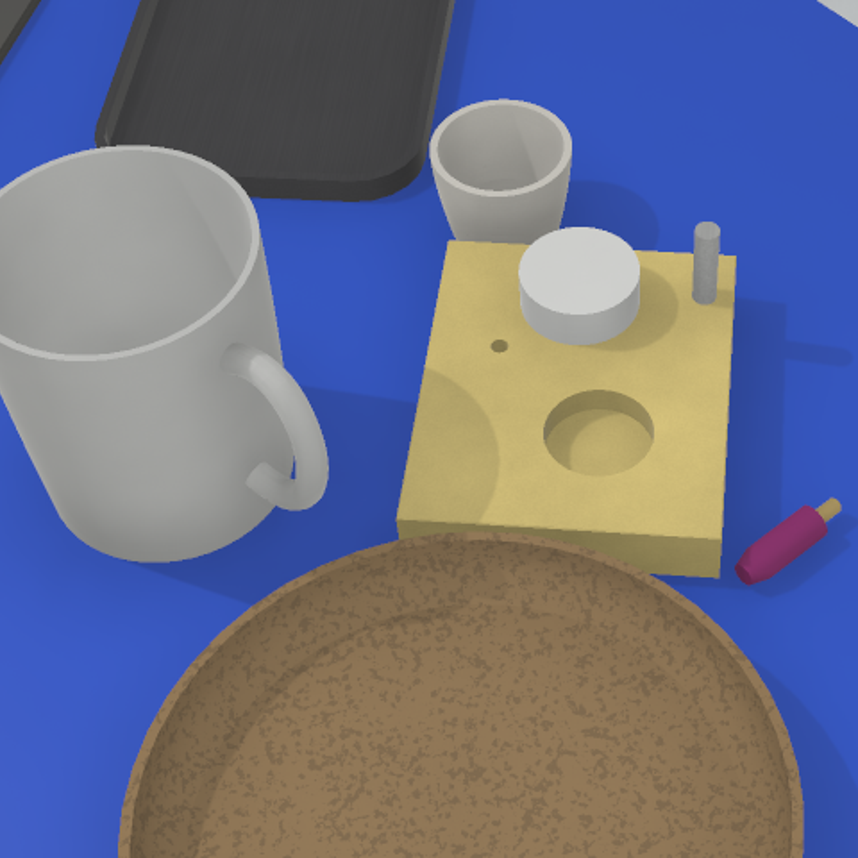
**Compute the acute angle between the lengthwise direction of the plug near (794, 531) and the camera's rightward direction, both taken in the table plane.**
About 38°.

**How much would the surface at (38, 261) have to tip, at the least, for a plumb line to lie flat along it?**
About 2°.

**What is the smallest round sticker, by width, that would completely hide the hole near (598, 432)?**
About 0.04 metres.

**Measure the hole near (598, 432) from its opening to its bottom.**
About 0.01 metres.

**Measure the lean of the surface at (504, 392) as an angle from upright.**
About 90°.

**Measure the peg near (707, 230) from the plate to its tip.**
About 0.03 metres.

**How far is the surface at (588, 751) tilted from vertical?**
About 90°.

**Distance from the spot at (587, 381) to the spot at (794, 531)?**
About 0.09 metres.

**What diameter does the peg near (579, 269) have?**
About 0.04 metres.

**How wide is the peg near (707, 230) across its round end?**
About 0.01 metres.

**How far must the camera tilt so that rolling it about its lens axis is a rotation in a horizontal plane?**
About 39°.

